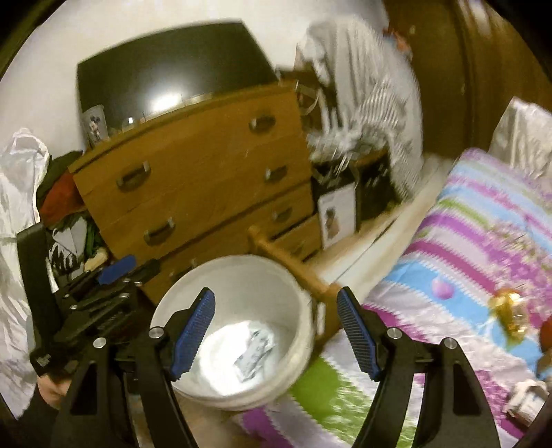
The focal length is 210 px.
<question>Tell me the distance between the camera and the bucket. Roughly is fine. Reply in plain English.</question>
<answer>From the lens, the bucket is about 23cm away.</answer>
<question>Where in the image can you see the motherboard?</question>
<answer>This photo doesn't show any motherboard.</answer>
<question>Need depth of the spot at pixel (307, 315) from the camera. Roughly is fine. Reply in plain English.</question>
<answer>The image puts the spot at pixel (307, 315) at a depth of 26cm.</answer>
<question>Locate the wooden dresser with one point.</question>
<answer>(204, 172)</answer>
